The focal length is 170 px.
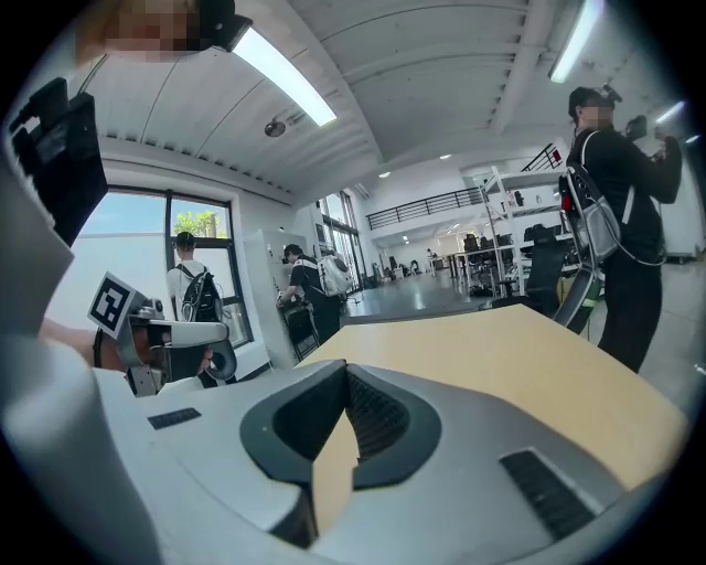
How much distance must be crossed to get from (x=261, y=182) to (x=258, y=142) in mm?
861

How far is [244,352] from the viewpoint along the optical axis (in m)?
1.882

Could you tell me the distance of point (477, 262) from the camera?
3528 mm

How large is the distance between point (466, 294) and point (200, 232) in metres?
4.223

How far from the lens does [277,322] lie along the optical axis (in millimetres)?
1966

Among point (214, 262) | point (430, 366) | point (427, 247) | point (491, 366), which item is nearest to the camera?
point (491, 366)

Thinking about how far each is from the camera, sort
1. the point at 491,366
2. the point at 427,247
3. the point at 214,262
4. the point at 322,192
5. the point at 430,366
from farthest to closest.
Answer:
the point at 427,247, the point at 322,192, the point at 214,262, the point at 430,366, the point at 491,366

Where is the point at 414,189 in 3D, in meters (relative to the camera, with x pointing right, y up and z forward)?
(2.005, 2.881, 4.685)

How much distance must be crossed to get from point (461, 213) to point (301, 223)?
14.962ft

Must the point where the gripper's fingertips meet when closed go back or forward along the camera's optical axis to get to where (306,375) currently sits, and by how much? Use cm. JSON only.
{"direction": "back", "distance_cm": 1.9}

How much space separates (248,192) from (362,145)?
6.051ft

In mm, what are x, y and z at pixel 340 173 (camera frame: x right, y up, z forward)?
(-165, 1765, 2479)

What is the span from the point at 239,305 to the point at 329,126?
269.7cm

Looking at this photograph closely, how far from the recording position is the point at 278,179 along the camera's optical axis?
238.7 centimetres

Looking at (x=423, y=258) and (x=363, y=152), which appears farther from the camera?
(x=423, y=258)

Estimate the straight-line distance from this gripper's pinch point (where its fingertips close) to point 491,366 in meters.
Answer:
0.485

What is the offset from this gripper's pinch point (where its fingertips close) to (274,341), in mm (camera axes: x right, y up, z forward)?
(-1011, -758, 1944)

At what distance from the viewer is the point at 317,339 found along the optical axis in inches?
89.74

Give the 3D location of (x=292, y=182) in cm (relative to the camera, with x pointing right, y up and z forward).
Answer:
(-99.9, 171.1, 258.4)

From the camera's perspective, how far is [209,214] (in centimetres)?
190.4

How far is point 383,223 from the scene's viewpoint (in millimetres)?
5145

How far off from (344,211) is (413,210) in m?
2.133

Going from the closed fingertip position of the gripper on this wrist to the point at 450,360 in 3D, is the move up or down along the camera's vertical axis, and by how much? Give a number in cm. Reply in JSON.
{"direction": "down", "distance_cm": 18.9}

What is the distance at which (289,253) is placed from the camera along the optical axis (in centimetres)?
206.9

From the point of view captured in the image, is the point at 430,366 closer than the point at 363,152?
Yes

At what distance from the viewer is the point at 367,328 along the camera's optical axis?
2.950ft

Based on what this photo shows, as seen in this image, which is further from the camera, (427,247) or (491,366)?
(427,247)
